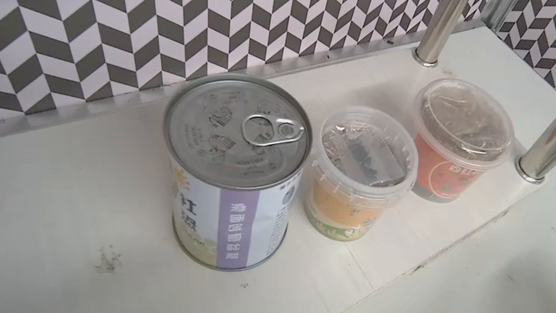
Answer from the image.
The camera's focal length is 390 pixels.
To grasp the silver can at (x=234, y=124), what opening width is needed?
About 6.4 cm.

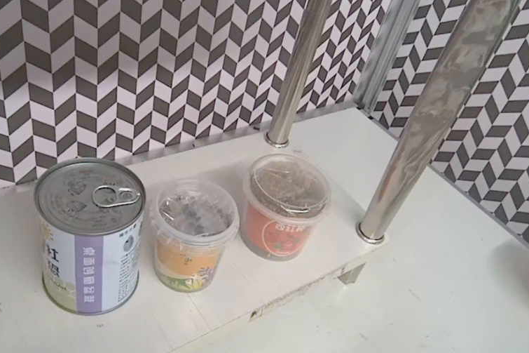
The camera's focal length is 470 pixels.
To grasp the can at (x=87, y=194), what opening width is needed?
About 6.4 cm.

